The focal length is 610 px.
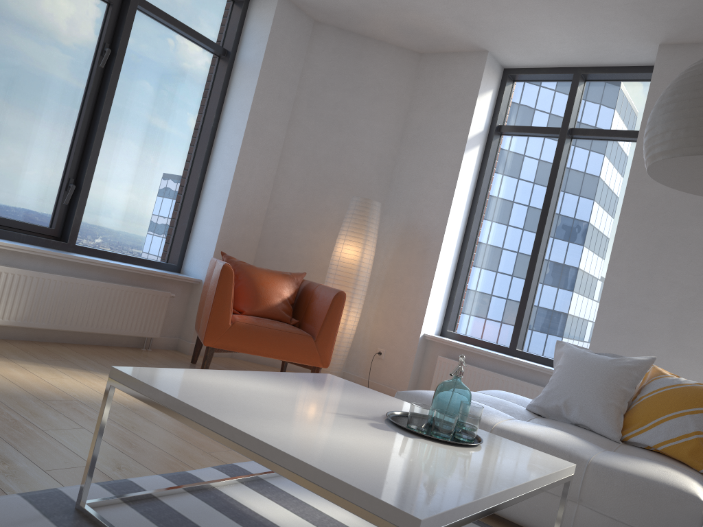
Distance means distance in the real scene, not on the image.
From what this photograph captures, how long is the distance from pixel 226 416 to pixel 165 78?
152 inches

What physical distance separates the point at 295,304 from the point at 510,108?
8.45ft

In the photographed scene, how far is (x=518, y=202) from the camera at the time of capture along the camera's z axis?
203 inches

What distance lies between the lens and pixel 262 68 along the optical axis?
4.92 metres

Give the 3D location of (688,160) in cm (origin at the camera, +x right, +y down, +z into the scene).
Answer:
(102, -31, 185)

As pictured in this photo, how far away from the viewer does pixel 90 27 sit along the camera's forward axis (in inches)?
167

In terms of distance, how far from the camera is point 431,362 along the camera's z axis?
503 cm

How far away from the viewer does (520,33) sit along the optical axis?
15.1 feet

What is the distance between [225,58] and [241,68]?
18 centimetres

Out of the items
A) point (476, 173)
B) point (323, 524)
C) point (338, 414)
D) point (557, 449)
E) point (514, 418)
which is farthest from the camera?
point (476, 173)

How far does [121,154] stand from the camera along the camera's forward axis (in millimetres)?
4585

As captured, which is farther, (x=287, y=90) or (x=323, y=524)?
(x=287, y=90)

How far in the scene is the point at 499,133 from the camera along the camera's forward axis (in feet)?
17.5

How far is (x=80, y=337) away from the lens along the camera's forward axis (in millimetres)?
4220

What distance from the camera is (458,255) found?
17.2 ft

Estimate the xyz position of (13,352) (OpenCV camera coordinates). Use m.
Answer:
(-1.97, 0.52, 3.54)

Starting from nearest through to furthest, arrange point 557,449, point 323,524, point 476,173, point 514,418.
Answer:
point 323,524
point 557,449
point 514,418
point 476,173

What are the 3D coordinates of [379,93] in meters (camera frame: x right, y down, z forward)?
(0.25, -1.50, 5.37)

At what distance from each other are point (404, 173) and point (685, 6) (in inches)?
93.5

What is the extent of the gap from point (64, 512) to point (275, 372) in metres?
0.87

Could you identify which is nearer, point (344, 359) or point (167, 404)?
point (167, 404)

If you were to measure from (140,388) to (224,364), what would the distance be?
10.3 ft

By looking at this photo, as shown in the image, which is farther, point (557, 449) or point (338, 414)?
point (557, 449)
